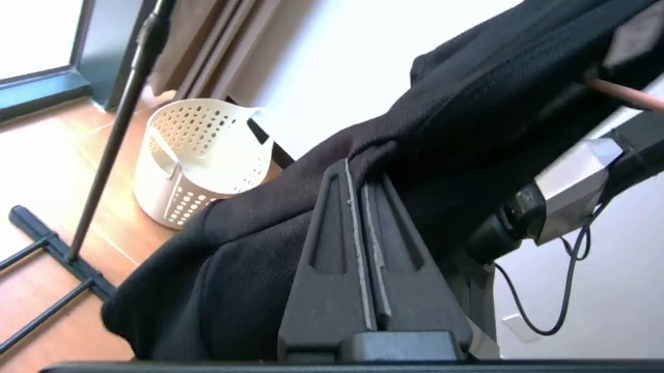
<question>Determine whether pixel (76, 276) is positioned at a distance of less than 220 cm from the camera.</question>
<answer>Yep.</answer>
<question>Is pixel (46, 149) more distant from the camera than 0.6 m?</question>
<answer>Yep.</answer>
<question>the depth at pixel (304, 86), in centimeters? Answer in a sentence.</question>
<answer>In camera coordinates, pixel (304, 86) has a depth of 137.5 cm.</answer>
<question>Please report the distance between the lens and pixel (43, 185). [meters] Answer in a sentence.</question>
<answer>The depth of pixel (43, 185) is 0.979 m.</answer>
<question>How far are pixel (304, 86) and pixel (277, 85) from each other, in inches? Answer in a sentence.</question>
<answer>The Euclidean distance from pixel (304, 86) to pixel (277, 85) measures 4.7 in.</answer>
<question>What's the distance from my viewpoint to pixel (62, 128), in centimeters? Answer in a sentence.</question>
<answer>Pixel (62, 128) has a depth from the camera of 110.5 cm.</answer>
